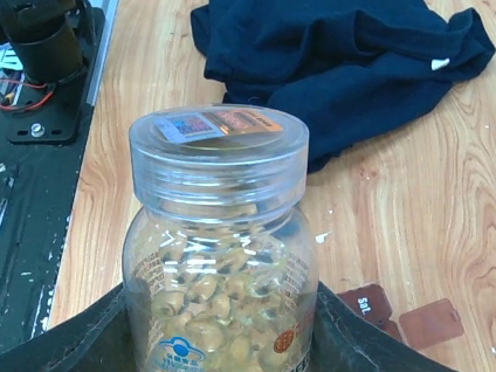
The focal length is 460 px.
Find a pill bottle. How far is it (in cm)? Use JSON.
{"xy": [220, 268], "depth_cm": 9.5}
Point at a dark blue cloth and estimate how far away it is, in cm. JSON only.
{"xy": [337, 53], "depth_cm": 41.2}
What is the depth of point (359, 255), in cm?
38.5
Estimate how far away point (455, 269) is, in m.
0.374
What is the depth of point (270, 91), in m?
0.422
